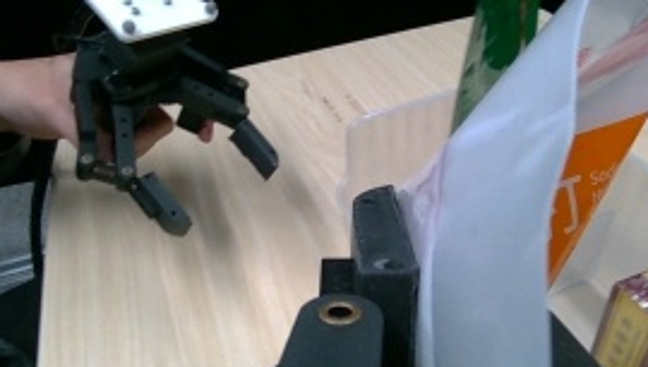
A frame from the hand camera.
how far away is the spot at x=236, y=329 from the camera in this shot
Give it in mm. 323 mm.
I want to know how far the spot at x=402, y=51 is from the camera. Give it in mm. 606 mm.
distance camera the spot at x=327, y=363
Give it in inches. 2.4 in.
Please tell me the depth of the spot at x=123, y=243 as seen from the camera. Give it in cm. 39.0 cm.
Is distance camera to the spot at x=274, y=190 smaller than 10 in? No.
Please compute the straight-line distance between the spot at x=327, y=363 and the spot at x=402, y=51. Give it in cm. 58.0 cm.
